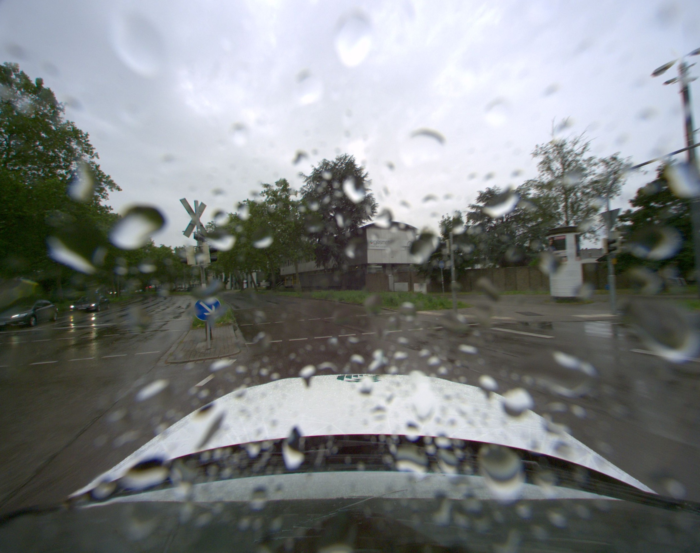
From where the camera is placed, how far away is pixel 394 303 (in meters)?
13.7

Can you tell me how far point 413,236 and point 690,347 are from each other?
116 feet

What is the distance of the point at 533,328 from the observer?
7.45m

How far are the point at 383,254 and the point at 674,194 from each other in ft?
84.2

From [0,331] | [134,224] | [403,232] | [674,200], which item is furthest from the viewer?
[134,224]

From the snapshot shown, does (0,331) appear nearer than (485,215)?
Yes

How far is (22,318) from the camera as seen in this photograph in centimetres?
1357

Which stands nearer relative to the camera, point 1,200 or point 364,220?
point 1,200

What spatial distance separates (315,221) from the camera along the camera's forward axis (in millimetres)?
27617

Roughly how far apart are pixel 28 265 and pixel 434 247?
38678 mm

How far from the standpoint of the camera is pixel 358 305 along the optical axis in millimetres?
15792

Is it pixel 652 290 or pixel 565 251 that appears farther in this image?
pixel 652 290

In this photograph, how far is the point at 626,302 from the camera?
13.4 metres

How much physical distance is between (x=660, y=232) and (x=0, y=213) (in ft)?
137

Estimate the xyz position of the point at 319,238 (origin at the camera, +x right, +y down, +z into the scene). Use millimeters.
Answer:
(-4607, -4732, 34425)

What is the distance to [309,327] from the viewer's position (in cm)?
933

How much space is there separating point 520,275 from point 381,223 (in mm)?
18325

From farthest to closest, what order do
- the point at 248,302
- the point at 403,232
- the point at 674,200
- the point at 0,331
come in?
the point at 403,232 > the point at 674,200 > the point at 0,331 > the point at 248,302

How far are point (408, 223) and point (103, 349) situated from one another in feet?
120

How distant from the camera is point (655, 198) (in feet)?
56.0

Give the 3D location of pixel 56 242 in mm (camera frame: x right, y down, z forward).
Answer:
(-25872, -2741, 22711)

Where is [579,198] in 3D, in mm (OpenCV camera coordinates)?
(16611, -5541, 19326)

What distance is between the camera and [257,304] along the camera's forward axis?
6857 millimetres
